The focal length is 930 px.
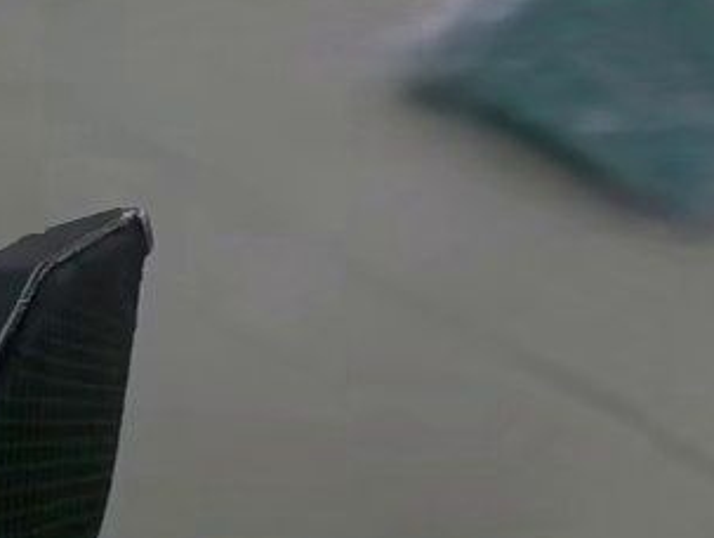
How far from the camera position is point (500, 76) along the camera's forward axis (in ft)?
1.40

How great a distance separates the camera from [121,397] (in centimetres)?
9.2

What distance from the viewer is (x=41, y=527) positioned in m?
0.07

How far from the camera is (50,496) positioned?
7.3 centimetres

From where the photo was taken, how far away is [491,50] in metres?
0.43

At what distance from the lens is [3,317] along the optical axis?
0.229 ft
